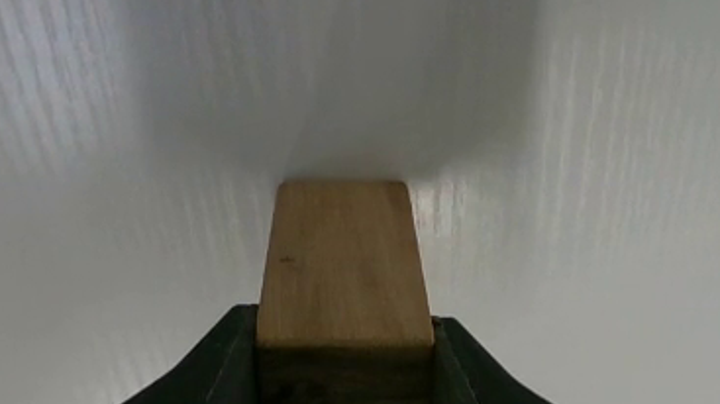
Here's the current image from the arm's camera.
The separation between the fingertips and the block measures 1.6 cm.
